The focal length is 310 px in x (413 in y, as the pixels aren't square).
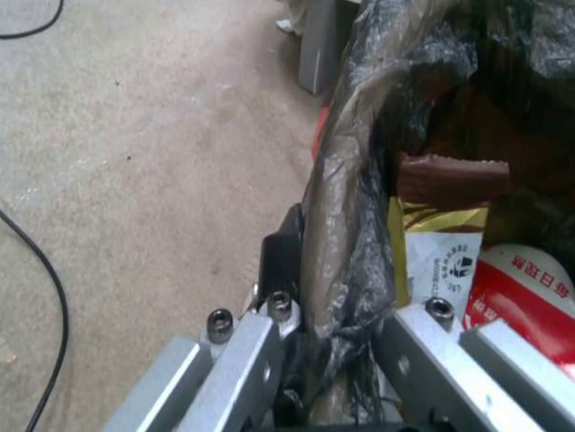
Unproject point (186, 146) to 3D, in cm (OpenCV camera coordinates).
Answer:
(-19.3, -9.9, 58.0)

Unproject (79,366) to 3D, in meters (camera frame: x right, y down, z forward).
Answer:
(-0.257, 0.139, 0.368)

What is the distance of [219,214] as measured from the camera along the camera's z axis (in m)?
0.519

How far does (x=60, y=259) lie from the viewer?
42.9 cm

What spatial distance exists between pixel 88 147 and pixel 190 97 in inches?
8.36

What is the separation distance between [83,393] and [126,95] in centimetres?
44.7

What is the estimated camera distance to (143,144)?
565 millimetres

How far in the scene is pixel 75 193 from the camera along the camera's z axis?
48.8 centimetres

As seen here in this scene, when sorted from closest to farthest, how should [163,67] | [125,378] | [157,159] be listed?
[125,378]
[157,159]
[163,67]

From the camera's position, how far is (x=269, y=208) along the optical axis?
541 millimetres

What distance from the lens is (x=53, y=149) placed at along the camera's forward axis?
52.4cm

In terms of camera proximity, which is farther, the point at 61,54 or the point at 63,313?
the point at 61,54

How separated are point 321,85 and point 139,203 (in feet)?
1.389

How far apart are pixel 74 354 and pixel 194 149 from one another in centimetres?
31.9

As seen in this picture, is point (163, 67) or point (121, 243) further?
point (163, 67)

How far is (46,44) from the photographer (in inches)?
26.16

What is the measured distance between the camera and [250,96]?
0.692 m
